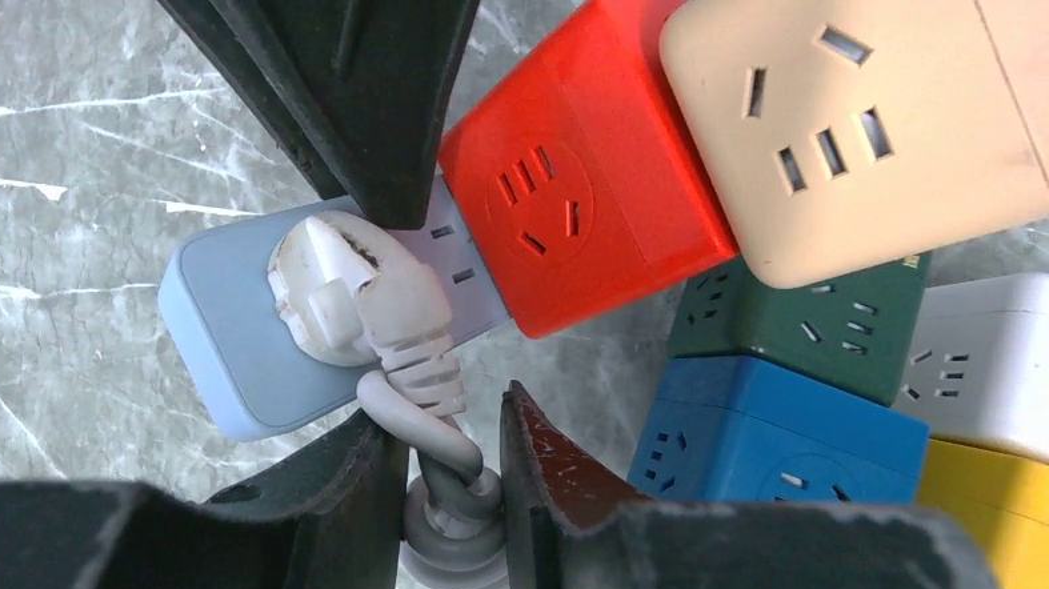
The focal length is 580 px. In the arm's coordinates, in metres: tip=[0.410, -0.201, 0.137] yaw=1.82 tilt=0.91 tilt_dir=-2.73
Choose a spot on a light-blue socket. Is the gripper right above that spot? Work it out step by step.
Light-blue socket: pixel (232, 360)
Where the gripper would land: (524, 363)
Offset right in the image ≈ -0.034 m
Offset up in the image ≈ 0.010 m
Image right, in the arm's axes = (cos(yaw), sin(yaw)) = (cos(1.82), sin(1.82)) = (-0.247, 0.969)
Image up, in the arm's axes = (-sin(yaw), cos(yaw)) = (-0.969, -0.247)
Move = offset right × image right + offset up × image up = -0.034 × (-0.247, 0.969) + 0.010 × (-0.969, -0.247) = (-0.001, -0.035) m
Target = tip + move = (0.410, -0.201) + (-0.001, -0.035) = (0.409, -0.236) m
Distance to move = √((-0.001)² + (-0.035)²) = 0.035 m
Lined up (within 0.02 m)? 0.035 ≥ 0.02, so no
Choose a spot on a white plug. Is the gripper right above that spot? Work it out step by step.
White plug: pixel (345, 287)
Where the gripper would land: (524, 363)
Offset right in the image ≈ -0.012 m
Offset up in the image ≈ 0.025 m
Image right, in the arm's axes = (cos(yaw), sin(yaw)) = (cos(1.82), sin(1.82)) = (-0.247, 0.969)
Image up, in the arm's axes = (-sin(yaw), cos(yaw)) = (-0.969, -0.247)
Move = offset right × image right + offset up × image up = -0.012 × (-0.247, 0.969) + 0.025 × (-0.969, -0.247) = (-0.021, -0.018) m
Target = tip + move = (0.410, -0.201) + (-0.021, -0.018) = (0.389, -0.219) m
Distance to move = √((-0.021)² + (-0.018)²) = 0.028 m
Lined up (within 0.02 m)? 0.028 ≥ 0.02, so no
